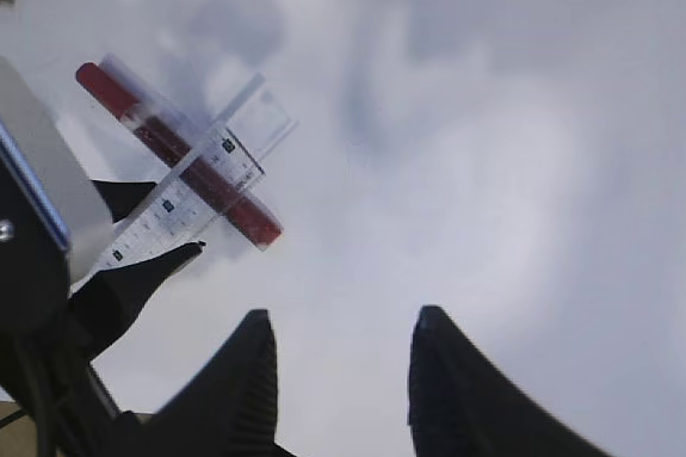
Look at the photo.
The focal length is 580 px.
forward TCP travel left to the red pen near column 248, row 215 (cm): 16
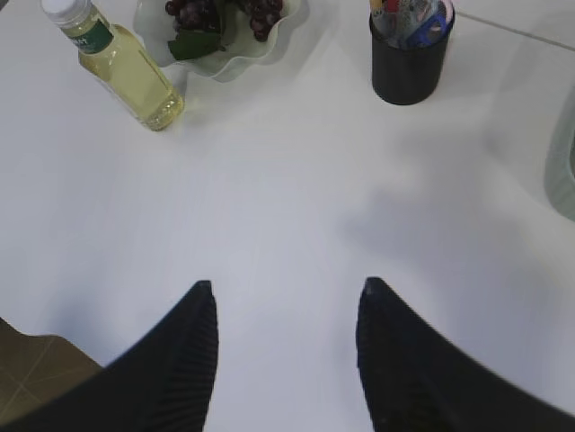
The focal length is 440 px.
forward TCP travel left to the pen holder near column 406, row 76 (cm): 38
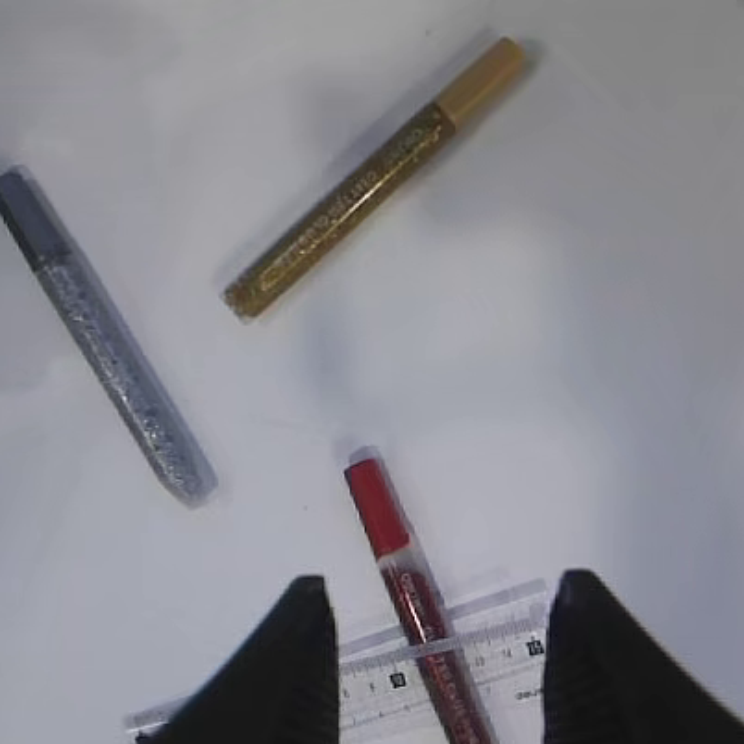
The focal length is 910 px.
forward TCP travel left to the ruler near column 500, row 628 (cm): 16
